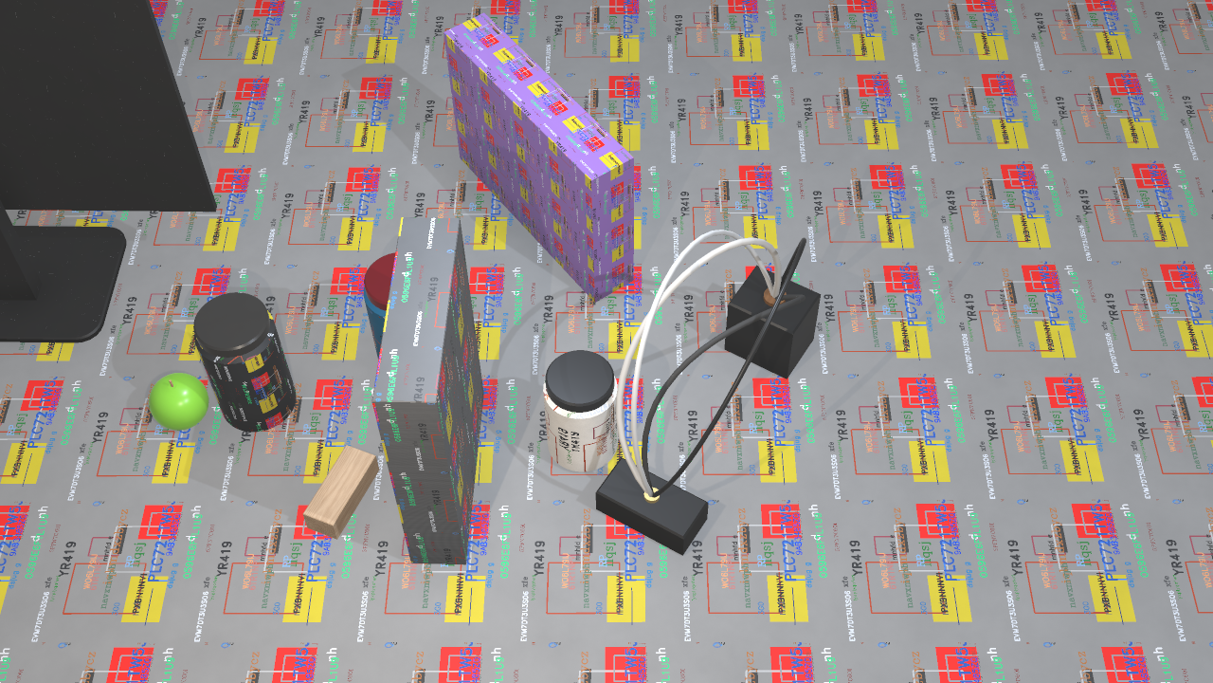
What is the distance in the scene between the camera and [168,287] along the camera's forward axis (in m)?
1.748

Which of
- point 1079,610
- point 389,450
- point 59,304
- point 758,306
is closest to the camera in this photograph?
point 389,450

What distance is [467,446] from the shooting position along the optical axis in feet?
4.971

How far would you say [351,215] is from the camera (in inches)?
71.35

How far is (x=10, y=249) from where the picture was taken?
1.655 m

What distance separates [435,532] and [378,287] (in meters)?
0.275

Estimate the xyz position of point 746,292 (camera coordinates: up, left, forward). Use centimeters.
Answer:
(5.3, -15.2, 162.3)

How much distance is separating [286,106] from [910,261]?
81.6 cm

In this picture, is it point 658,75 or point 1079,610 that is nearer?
point 1079,610

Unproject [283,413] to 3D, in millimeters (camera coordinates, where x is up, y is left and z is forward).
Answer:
(-78, 350, 1618)

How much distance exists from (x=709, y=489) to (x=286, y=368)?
0.469 meters

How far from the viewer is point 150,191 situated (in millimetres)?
1611

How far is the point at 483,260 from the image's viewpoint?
176.7cm

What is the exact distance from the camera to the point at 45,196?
1.622 m

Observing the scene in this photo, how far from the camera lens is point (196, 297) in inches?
68.47

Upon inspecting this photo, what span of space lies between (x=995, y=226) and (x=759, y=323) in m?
0.370

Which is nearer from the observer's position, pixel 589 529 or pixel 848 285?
pixel 589 529
